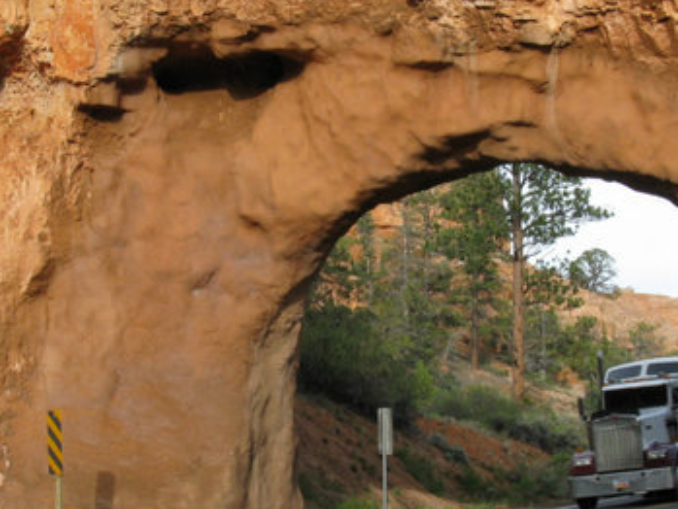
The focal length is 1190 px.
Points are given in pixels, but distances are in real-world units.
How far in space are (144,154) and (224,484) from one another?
602 cm

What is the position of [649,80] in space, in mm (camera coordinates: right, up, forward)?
(5113, 2860, 19609)

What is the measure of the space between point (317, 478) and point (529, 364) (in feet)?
144

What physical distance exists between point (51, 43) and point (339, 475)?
38.9 ft

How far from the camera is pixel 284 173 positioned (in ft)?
69.3

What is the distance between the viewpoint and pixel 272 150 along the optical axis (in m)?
21.3

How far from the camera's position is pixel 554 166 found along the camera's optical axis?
20772mm

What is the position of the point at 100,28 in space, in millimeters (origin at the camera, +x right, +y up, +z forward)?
(-4071, 3857, 20316)

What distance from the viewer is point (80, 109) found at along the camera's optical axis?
20837 mm

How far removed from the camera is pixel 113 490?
20051 millimetres

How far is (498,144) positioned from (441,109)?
48.3 inches

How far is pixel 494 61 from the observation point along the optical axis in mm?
19844

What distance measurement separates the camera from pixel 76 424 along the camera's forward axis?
67.1ft

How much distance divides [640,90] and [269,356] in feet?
26.5

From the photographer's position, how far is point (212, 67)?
2180cm

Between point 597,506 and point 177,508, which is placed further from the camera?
point 597,506

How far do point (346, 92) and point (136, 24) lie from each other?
3.73 m

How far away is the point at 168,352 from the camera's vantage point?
69.8 ft

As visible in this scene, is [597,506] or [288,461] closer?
[288,461]

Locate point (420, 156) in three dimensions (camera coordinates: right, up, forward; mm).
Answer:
(1411, 1698, 20633)
